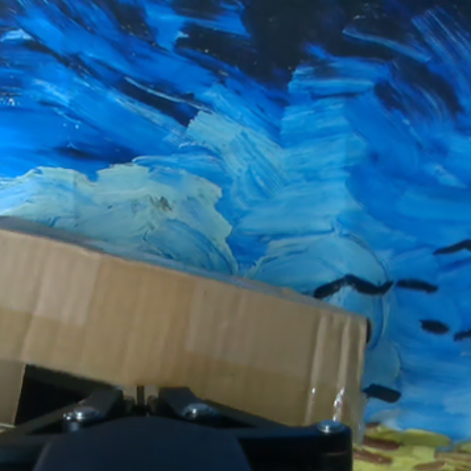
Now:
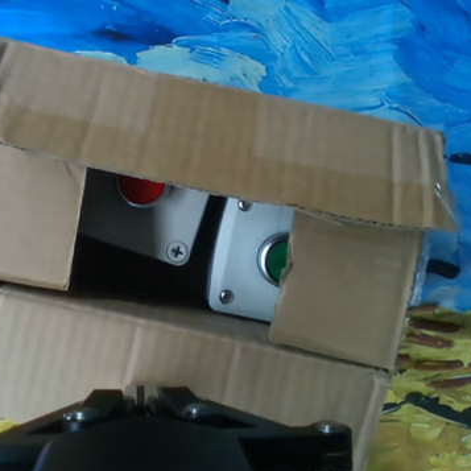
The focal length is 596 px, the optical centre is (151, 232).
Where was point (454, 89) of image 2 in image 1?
[403, 216]
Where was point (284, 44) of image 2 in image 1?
[240, 168]
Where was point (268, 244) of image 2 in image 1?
hidden
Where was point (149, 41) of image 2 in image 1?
[110, 160]
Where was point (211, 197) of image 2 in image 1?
hidden
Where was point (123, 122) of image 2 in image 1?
[63, 313]
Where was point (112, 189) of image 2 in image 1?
hidden
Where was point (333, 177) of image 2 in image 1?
[261, 376]
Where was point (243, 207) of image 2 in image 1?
hidden
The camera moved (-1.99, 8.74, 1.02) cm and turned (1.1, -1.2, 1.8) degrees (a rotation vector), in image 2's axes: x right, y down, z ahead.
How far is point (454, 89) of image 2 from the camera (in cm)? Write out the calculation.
Match in image 1: (403, 216)
Lens distortion: small
Corrected for the turn = (403, 216) rotated by (-1.1, 1.2, -1.8) degrees = (417, 219)
Disparity in y = 219 − 89 = 130 px
Pixels from centre = 219 − 232 = -13 px
Depth = (focal length × move down − pixels from centre × move ahead) / disparity = (596 × 8.74 − (-13) × 1.02) / 130 = (5209.04 − (-13.26)) / 130 = 5222.3 / 130 = 40.2 cm
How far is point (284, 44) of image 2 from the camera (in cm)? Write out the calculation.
Match in image 1: (240, 168)
Lens distortion: small
Corrected for the turn = (240, 168) rotated by (-1.1, 1.2, -1.8) degrees = (251, 176)
Disparity in y = 176 − 44 = 132 px
Pixels from centre = 176 − 232 = -56 px
Depth = (focal length × move down − pixels from centre × move ahead) / disparity = (596 × 8.74 − (-56) × 1.02) / 132 = (5209.04 − (-57.12)) / 132 = 5266.16 / 132 = 39.9 cm
